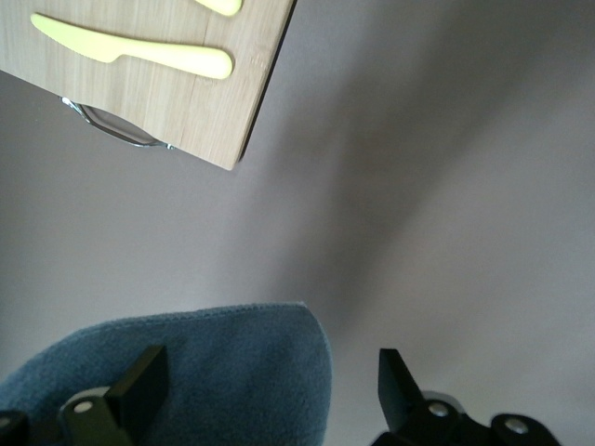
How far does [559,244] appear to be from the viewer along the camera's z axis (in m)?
0.336

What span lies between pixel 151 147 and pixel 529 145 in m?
0.343

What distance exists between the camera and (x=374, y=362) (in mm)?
454

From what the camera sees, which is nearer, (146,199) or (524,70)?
(524,70)

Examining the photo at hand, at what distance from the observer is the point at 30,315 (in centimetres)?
52.5

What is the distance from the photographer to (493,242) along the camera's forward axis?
1.138 ft

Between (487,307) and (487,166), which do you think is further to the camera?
(487,307)

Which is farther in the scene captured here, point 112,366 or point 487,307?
point 487,307

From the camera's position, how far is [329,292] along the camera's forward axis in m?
0.410

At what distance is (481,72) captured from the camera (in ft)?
0.907

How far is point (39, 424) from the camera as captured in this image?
0.106 m

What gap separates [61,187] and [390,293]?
0.384 meters

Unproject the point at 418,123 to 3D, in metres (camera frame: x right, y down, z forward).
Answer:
(0.100, -0.086, 0.303)

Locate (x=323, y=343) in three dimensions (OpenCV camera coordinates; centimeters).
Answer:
(1.2, 5.9, 17.9)

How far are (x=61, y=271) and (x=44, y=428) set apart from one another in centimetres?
43.6

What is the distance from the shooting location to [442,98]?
0.952ft

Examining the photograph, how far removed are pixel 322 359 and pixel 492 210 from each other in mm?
243

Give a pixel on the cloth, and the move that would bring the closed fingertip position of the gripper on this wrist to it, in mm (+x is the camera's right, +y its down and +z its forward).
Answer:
(218, 376), offset (-25, 7, -7)
